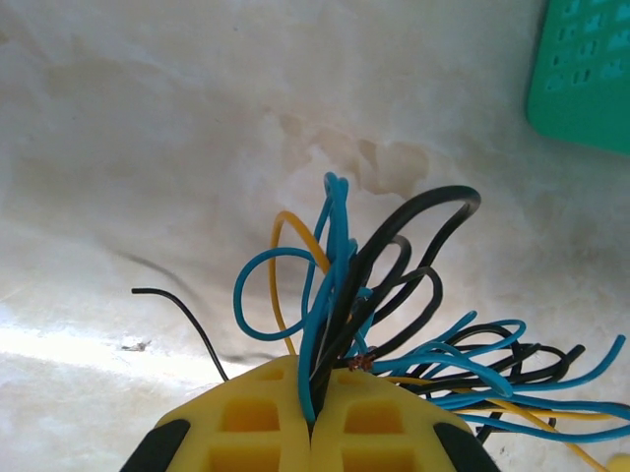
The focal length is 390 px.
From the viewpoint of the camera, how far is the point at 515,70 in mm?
189

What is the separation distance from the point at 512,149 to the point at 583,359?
17.1 centimetres

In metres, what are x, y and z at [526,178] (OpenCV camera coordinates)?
(0.118, -0.033, 0.208)

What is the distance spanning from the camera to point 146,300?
141 mm

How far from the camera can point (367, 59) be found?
157mm

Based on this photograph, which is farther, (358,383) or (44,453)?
(44,453)

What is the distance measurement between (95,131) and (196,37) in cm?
4.6

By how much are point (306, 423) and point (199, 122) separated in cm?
10.8

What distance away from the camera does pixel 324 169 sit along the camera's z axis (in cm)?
15.9

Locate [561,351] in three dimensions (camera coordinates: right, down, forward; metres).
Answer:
(0.169, 0.075, 0.255)

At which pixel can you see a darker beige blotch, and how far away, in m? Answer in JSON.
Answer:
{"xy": [378, 162], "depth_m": 0.169}

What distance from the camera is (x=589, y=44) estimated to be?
159mm

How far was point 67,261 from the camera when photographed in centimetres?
12.8

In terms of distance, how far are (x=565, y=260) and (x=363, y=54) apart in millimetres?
182

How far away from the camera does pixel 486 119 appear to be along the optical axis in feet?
0.618

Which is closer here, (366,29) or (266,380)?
(266,380)

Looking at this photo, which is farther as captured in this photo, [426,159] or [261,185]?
[426,159]

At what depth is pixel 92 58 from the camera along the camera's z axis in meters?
0.119
